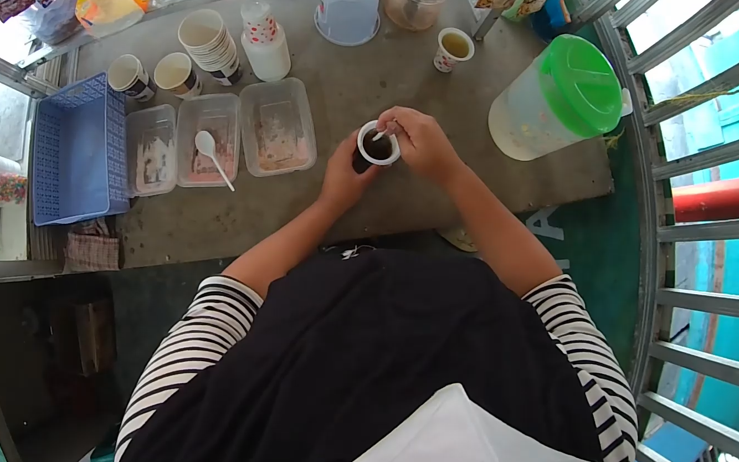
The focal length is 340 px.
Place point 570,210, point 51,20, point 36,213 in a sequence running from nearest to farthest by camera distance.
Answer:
1. point 51,20
2. point 36,213
3. point 570,210

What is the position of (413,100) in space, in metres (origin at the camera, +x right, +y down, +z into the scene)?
(0.093, -0.250, 0.627)

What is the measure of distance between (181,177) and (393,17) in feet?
1.75

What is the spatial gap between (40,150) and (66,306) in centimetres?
98.3

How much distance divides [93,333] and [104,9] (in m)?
1.40

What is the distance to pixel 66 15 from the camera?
31.9cm

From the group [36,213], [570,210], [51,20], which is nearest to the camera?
[51,20]

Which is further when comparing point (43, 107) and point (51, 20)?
point (43, 107)

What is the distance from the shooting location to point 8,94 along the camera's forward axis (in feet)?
1.30

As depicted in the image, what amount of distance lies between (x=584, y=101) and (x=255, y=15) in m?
0.49

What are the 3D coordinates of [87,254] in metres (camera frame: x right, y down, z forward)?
(-0.535, 0.054, 0.490)

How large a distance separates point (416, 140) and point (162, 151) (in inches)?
18.31

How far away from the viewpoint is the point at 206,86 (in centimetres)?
56.5

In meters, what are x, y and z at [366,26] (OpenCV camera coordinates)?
(0.012, -0.392, 0.578)

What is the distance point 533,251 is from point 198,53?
0.56 metres

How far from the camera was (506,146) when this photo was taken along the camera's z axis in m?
0.61

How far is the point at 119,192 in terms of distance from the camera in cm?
48.7

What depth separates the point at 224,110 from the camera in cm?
56.4

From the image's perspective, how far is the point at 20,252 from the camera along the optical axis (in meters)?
0.39

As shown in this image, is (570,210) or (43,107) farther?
(570,210)

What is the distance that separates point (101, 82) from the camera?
457mm

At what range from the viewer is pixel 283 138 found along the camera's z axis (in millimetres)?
579

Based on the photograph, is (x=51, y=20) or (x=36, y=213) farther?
(x=36, y=213)
